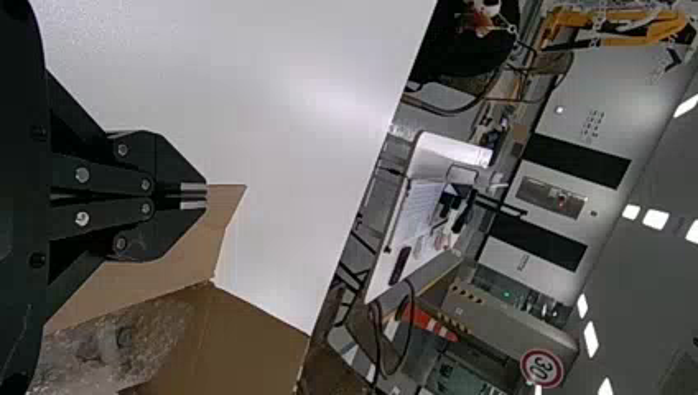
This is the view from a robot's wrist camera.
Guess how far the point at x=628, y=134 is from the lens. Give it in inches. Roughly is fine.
Roughly 285 in
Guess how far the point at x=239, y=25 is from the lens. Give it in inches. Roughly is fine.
Roughly 11 in
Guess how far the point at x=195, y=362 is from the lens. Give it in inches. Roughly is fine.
Roughly 11 in
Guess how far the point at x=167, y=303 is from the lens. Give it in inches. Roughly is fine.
Roughly 11 in
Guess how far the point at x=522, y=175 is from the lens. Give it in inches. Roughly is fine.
Roughly 310 in
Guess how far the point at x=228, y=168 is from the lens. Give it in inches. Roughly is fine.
Roughly 13 in
